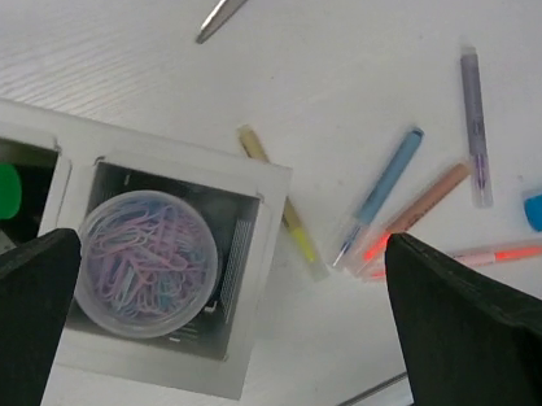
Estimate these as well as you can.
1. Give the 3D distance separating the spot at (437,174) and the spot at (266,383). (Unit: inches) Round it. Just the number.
8
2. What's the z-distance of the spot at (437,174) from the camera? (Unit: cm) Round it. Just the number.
38
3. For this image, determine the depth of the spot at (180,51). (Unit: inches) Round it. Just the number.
14
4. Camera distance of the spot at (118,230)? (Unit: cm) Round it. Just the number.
21
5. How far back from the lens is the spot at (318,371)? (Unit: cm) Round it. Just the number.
36
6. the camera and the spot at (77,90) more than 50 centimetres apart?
nope
